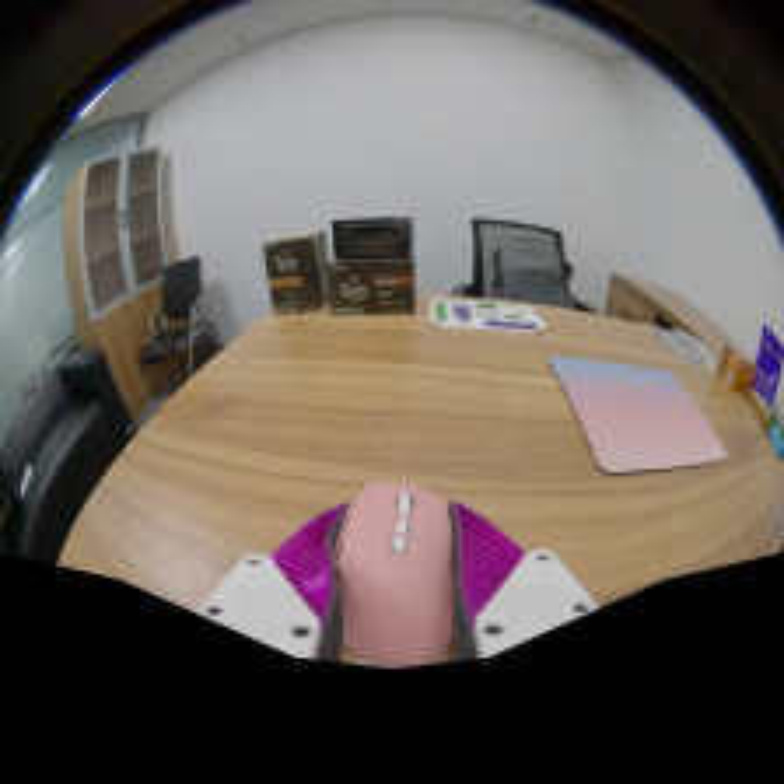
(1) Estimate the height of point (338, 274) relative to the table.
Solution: Roughly 78 mm.
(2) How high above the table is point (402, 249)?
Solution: Roughly 115 mm.
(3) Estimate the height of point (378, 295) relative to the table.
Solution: Roughly 37 mm.
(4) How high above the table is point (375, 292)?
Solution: Roughly 43 mm.
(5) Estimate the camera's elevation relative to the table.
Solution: Roughly 190 mm.
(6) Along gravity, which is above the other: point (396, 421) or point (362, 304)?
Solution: Point (362, 304).
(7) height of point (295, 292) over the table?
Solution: Roughly 44 mm.
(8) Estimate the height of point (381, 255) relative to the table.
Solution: Roughly 105 mm.
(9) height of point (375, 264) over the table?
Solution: Roughly 91 mm.
